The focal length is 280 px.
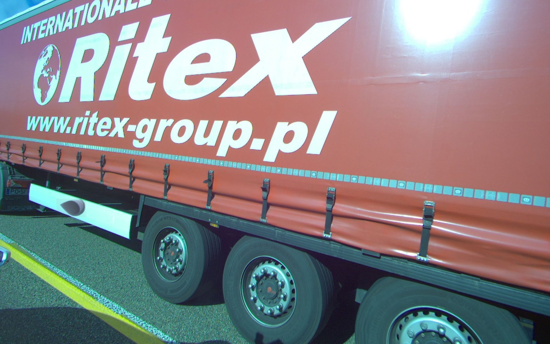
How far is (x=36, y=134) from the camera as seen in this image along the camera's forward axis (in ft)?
16.0

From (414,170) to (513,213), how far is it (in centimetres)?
68

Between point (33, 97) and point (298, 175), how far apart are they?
5.49 metres

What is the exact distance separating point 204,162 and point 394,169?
1705 millimetres

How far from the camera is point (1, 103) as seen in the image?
5809 mm

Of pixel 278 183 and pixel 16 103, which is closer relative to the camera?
pixel 278 183

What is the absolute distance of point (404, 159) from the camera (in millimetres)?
2295

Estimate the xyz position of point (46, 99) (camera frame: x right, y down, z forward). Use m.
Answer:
(-3.87, -1.30, 4.76)

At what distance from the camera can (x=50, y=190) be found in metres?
6.07

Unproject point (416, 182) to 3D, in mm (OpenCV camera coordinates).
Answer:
(1139, 23, 2301)

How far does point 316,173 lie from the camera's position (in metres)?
2.18

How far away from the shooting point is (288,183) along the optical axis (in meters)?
2.81

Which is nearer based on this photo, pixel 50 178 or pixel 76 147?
pixel 76 147

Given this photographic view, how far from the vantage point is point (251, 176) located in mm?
2978

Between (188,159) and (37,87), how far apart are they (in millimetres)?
4192

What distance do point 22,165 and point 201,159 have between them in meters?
4.48

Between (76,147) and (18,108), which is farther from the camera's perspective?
(18,108)

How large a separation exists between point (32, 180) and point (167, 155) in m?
4.85

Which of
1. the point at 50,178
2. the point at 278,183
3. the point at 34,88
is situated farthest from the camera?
the point at 50,178

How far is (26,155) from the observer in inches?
200

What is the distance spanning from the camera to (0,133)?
18.6 ft

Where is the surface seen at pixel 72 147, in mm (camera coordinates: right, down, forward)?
(-3080, -467, 4265)

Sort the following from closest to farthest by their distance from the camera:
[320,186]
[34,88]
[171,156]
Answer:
[320,186]
[171,156]
[34,88]
